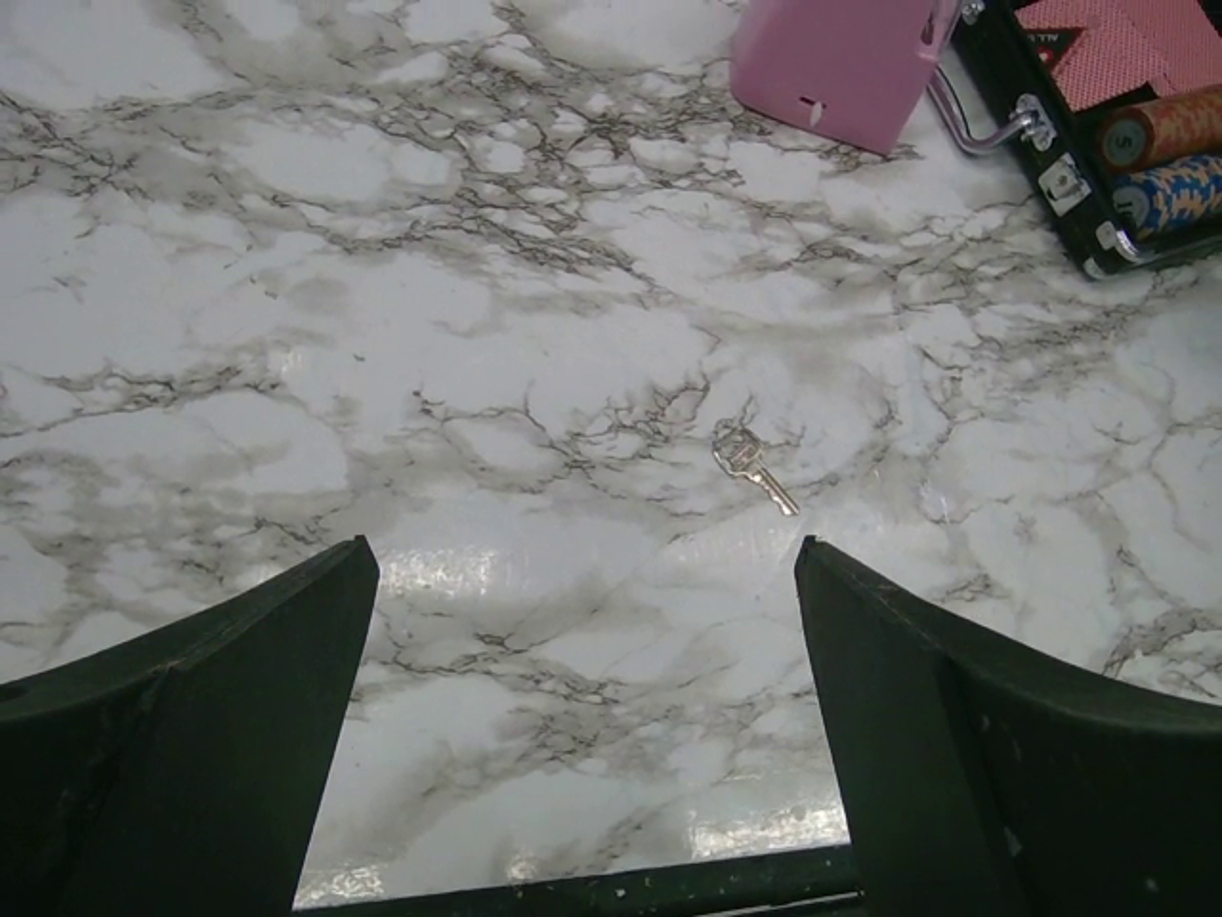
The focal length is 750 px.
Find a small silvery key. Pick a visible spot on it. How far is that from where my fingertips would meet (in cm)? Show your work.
Where the fingertips would meet: pixel (584, 562), depth ~ 14.9 cm
Small silvery key: pixel (772, 491), depth ~ 38.1 cm
Forward = object depth - fingertip depth = 38.1 - 14.9 = 23.2 cm
Right of the fingertips ~ 8.6 cm
Down from the fingertips ~ -0.6 cm
Total distance = sqrt(forward**2 + right**2 + down**2) = sqrt(23.2**2 + 8.6**2 + (-0.6)**2) = 24.7 cm
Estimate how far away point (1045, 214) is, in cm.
46.4
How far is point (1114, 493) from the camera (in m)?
0.42
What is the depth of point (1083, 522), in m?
0.41
